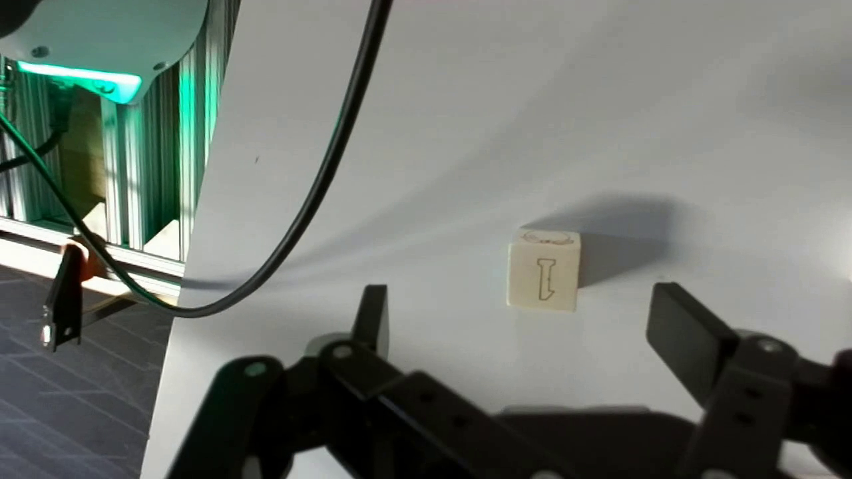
- Exceeds 7.4 cm in width: the frontmost cube? Return JSON.
- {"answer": false}
- In three-dimensional space, how far apart are the table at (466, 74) and the frontmost cube at (543, 275) (centimetres)? Return JSON.
- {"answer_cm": 10.1}
- Can you tell how far the table is from the camera (centimetres)? Return JSON.
- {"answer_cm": 23.0}
